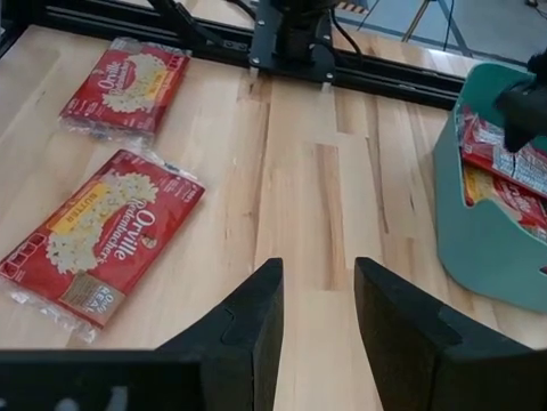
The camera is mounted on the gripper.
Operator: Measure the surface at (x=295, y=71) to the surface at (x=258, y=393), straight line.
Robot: ~50.5 cm
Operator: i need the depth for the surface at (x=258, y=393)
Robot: ~6.4 cm
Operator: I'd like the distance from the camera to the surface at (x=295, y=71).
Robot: ~51.7 cm
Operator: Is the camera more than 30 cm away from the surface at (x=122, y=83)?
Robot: yes
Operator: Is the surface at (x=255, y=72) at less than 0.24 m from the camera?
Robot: no
